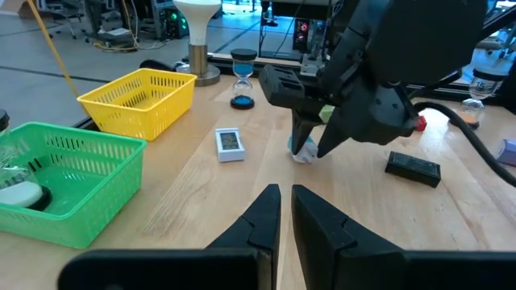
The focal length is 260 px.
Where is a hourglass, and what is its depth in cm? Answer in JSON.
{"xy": [244, 55], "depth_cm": 43.6}
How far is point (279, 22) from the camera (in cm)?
107.8
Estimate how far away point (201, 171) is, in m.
0.329
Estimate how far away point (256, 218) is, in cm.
7.4
